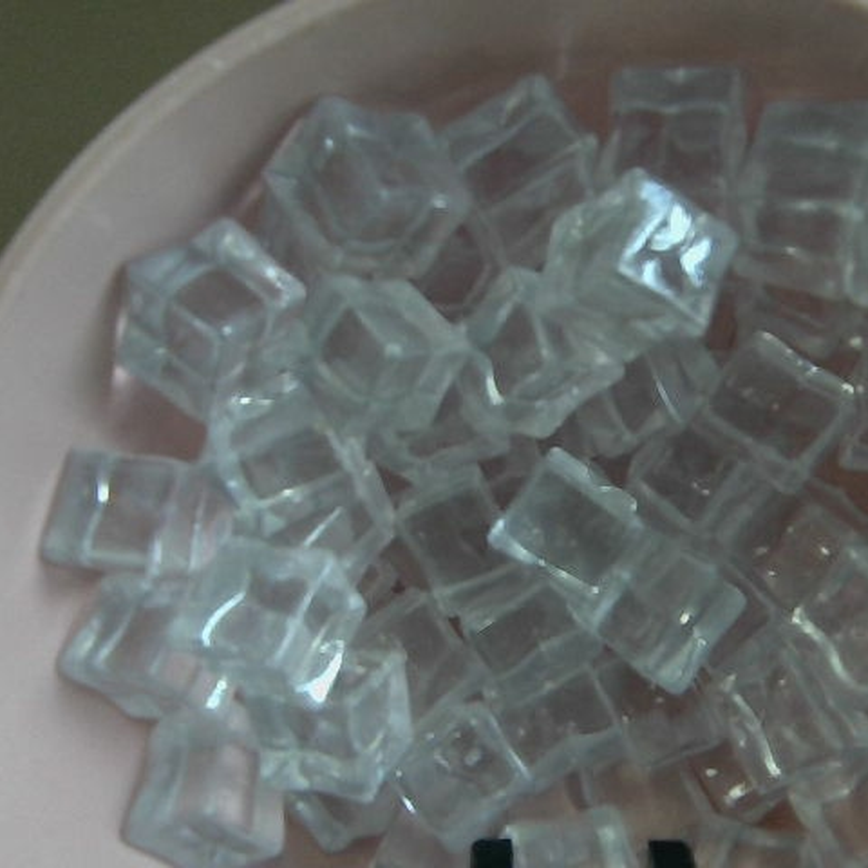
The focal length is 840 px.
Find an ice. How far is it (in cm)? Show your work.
Position in the image: (141, 514)
Edge pixels: (134, 569), (144, 456)
Apparent size = √((144 − 134)² + (569 − 456)²) = 113 px
True size ≈ 2.0 cm
Distance = focal length × true size / apparent size = 840 × 2.0 / 113 = 14.9 cm
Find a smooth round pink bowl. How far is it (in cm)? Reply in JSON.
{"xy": [33, 760], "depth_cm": 13.4}
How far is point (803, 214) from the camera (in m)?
0.145
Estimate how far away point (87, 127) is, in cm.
20.4
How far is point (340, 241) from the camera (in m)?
0.143
